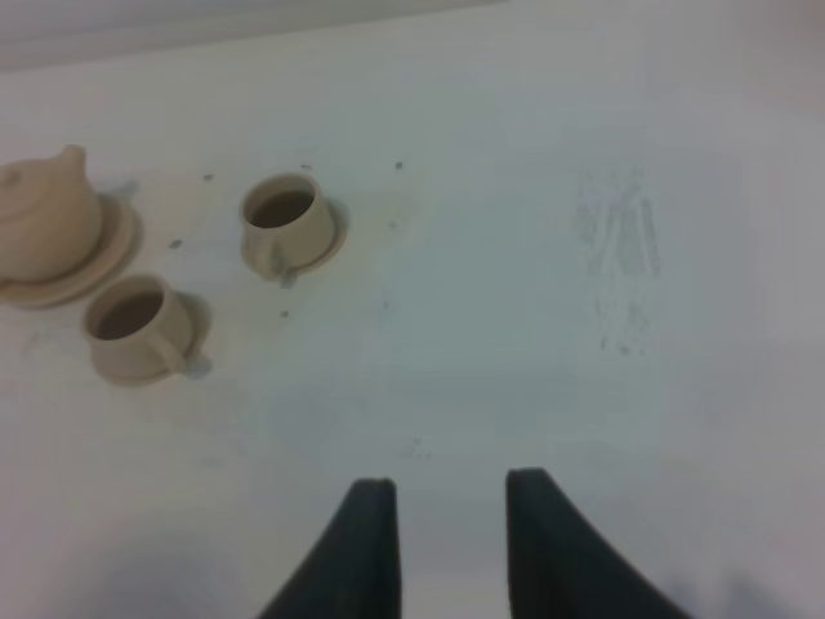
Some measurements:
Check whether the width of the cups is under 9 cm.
yes
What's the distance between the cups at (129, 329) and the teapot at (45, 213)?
10.7 cm
